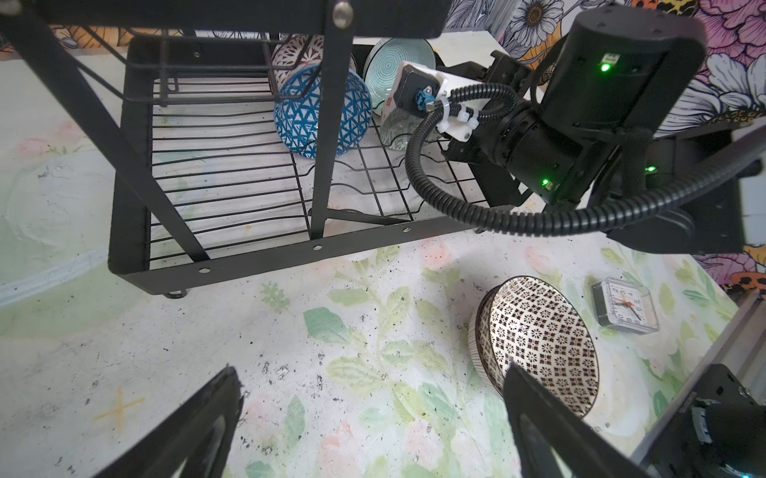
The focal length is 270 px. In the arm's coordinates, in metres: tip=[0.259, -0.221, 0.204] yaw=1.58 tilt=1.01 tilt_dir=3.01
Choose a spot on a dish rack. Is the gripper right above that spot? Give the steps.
Dish rack: pixel (291, 253)
Going straight down, the gripper lands at: (328, 393)
Error right in the image ≈ -0.047 m
Error up in the image ≈ 0.108 m
Image right, in the arm's axes = (cos(yaw), sin(yaw)) = (cos(1.58), sin(1.58)) = (-0.009, 1.000)
Image up, in the arm's axes = (-sin(yaw), cos(yaw)) = (-1.000, -0.009)
Move = error right × image right + error up × image up = -0.047 × (-0.009, 1.000) + 0.108 × (-1.000, -0.009) = (-0.108, -0.048) m
New position = tip + move = (0.259, -0.221) + (-0.108, -0.048) = (0.151, -0.269) m
Distance to move = √((-0.108)² + (-0.048)²) = 0.118 m
Lined up (within 0.02 m)? 0.118 ≥ 0.02, so no
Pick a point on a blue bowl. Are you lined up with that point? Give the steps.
Blue bowl: pixel (354, 113)
Going straight down, the gripper lands at: (328, 393)
Error right in the image ≈ 0.007 m
Error up in the image ≈ 0.275 m
Image right, in the arm's axes = (cos(yaw), sin(yaw)) = (cos(1.58), sin(1.58)) = (-0.009, 1.000)
Image up, in the arm's axes = (-sin(yaw), cos(yaw)) = (-1.000, -0.009)
Move = error right × image right + error up × image up = 0.007 × (-0.009, 1.000) + 0.275 × (-1.000, -0.009) = (-0.275, 0.005) m
New position = tip + move = (0.259, -0.221) + (-0.275, 0.005) = (-0.016, -0.216) m
Distance to move = √((-0.275)² + 0.005²) = 0.275 m
Lined up (within 0.02 m)? 0.275 ≥ 0.02, so no
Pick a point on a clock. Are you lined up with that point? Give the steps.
Clock: pixel (626, 306)
Going straight down, the gripper lands at: (328, 393)
Error right in the image ≈ 0.382 m
Error up in the image ≈ 0.088 m
Image right, in the arm's axes = (cos(yaw), sin(yaw)) = (cos(1.58), sin(1.58)) = (-0.009, 1.000)
Image up, in the arm's axes = (-sin(yaw), cos(yaw)) = (-1.000, -0.009)
Move = error right × image right + error up × image up = 0.382 × (-0.009, 1.000) + 0.088 × (-1.000, -0.009) = (-0.091, 0.381) m
New position = tip + move = (0.259, -0.221) + (-0.091, 0.381) = (0.168, 0.160) m
Distance to move = √((-0.091)² + 0.381²) = 0.392 m
Lined up (within 0.02 m)? 0.392 ≥ 0.02, so no
